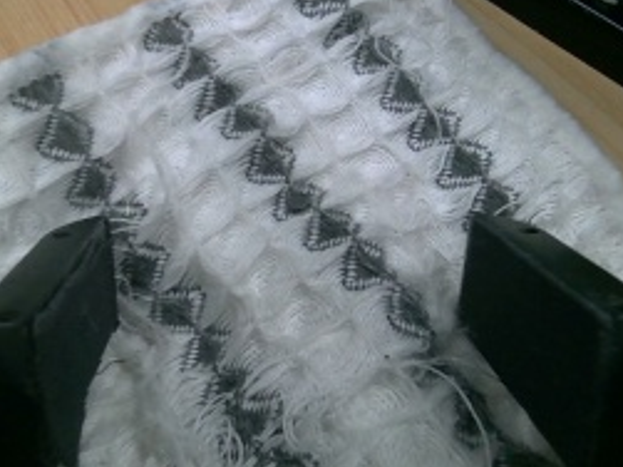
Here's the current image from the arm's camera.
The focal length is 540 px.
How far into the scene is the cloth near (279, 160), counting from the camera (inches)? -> 4.1 inches
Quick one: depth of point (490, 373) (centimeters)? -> 9.4 centimeters
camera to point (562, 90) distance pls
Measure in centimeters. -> 14.9 centimeters
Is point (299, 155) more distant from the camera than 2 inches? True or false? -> true
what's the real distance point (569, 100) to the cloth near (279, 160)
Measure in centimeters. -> 8.8 centimeters
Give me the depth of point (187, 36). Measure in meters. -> 0.114 meters
